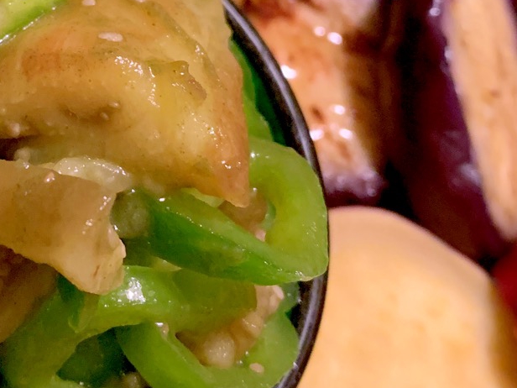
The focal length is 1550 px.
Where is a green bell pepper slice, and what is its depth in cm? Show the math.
Location: (105, 315)
Endpoints: (2, 375), (251, 285)
Size in the image = √((251 - 2)² + (375 - 285)²) = 265 px
Real size ≈ 3.6 cm
Depth = focal length × real size / size in the image = 1550 × 3.6 / 265 = 21.1 cm
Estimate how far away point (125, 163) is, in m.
0.205
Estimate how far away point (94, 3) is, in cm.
21.8
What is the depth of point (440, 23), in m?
0.291
